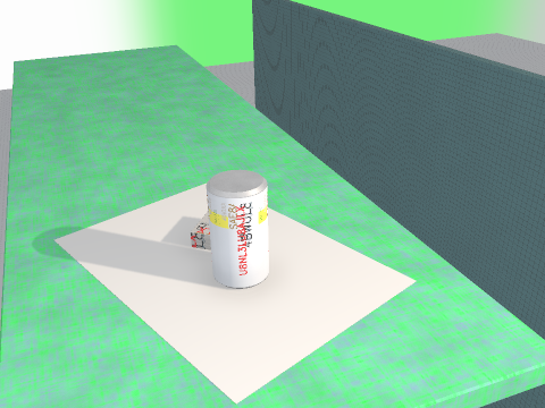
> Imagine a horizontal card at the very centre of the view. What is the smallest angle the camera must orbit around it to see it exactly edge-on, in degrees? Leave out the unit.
27
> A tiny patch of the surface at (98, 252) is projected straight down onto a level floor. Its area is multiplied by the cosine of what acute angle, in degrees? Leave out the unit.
0
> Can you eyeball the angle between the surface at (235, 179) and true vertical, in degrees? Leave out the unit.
90
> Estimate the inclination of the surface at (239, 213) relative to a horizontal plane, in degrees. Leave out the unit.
90
